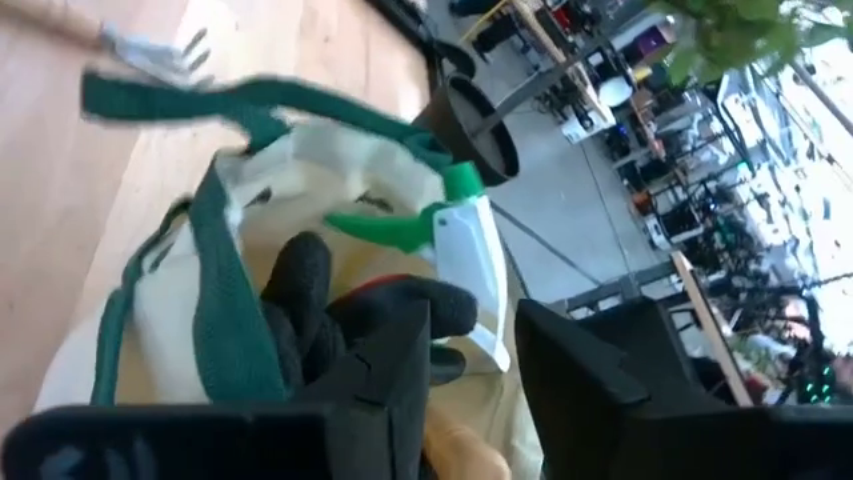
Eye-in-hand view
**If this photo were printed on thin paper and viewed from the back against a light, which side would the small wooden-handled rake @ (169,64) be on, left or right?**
Right.

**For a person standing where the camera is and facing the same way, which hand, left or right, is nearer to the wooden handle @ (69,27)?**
Left.

